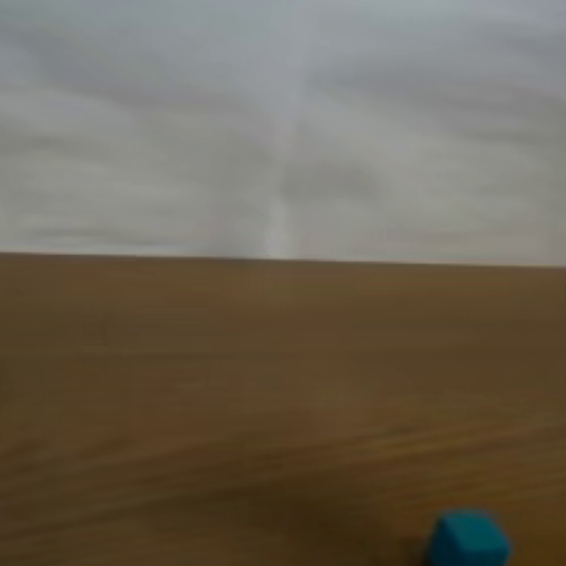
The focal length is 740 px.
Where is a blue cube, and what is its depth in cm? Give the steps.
Pixel: (469, 548)
Edge pixels: (428, 551), (508, 551)
Size in pixels = 508 - 428 = 80 px
Real size ≈ 3.6 cm
Distance = focal length × real size / size in pixels = 740 × 3.6 / 80 = 33.3 cm
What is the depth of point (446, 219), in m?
0.711
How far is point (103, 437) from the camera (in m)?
0.423
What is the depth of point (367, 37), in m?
0.603
